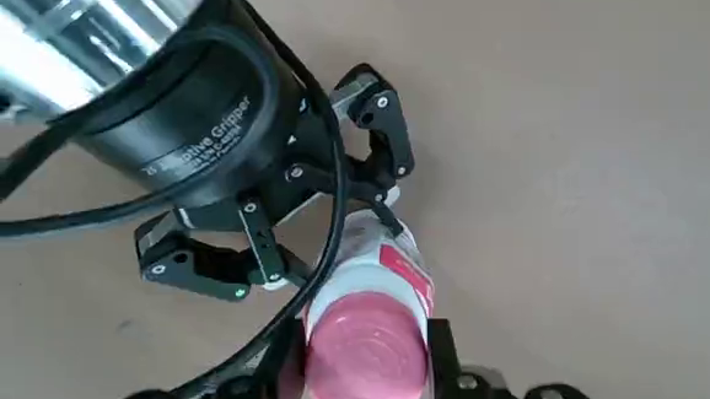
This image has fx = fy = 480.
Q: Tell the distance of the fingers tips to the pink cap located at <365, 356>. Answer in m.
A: 0.009 meters from the fingertips.
